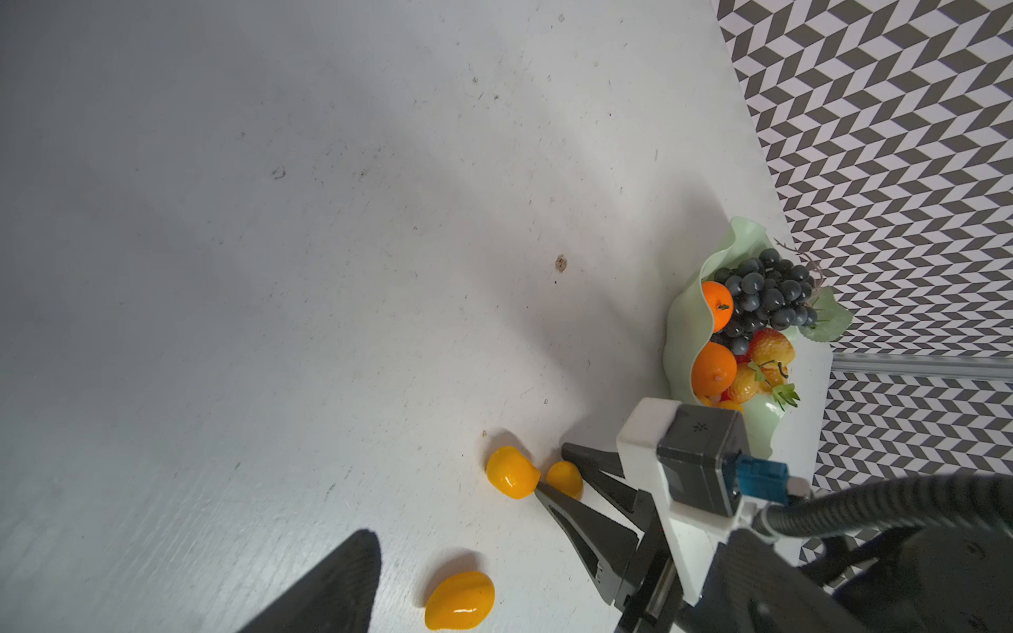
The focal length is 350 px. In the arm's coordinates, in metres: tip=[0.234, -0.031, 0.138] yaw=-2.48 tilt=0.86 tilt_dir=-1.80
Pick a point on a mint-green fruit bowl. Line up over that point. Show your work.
Mint-green fruit bowl: pixel (685, 328)
Going straight down, the gripper lands at: (381, 444)
Offset right in the image ≈ 0.231 m
Offset up in the image ≈ 0.060 m
Image right, in the arm's axes = (cos(yaw), sin(yaw)) = (cos(-2.48), sin(-2.48)) = (-0.789, -0.614)
Image up, in the arm's axes = (-sin(yaw), cos(yaw)) = (0.614, -0.789)
Move = offset right × image right + offset up × image up = 0.231 × (-0.789, -0.614) + 0.060 × (0.614, -0.789) = (-0.145, -0.189) m
Target = tip + move = (0.234, -0.031) + (-0.145, -0.189) = (0.089, -0.220) m
Distance to move = √((-0.145)² + (-0.189)²) = 0.238 m
Lined up before moving (within 0.02 m)? 0.238 ≥ 0.02, so no
